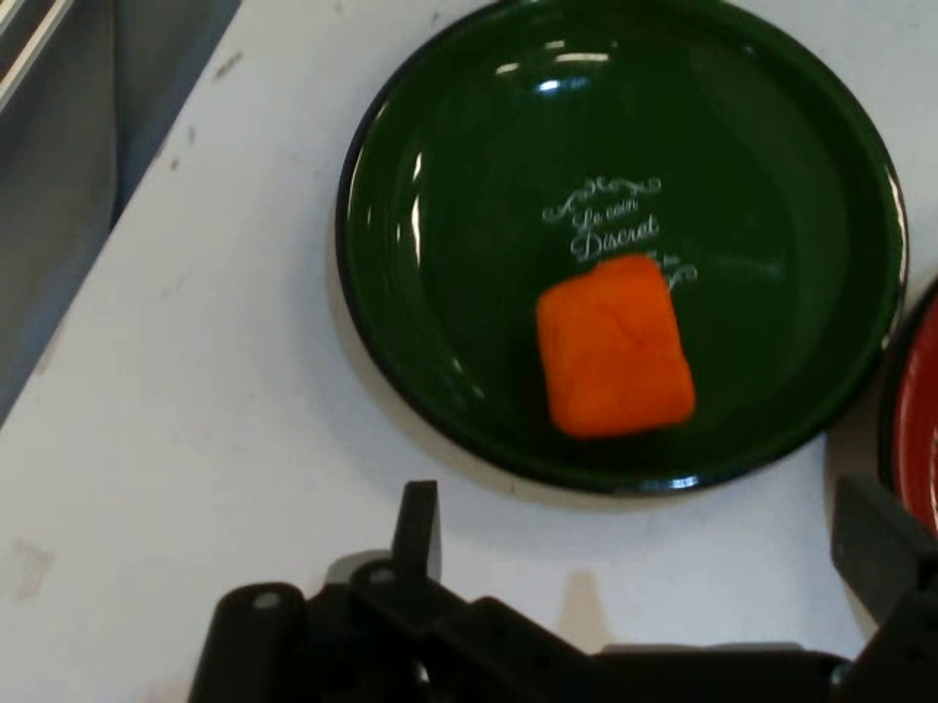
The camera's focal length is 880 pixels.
Which one is closer to the lens, the green plate located at <469, 220> or the red plate located at <916, 425>, in this image?
The red plate.
will need to grip the orange block, how wide is it
4.9 centimeters.
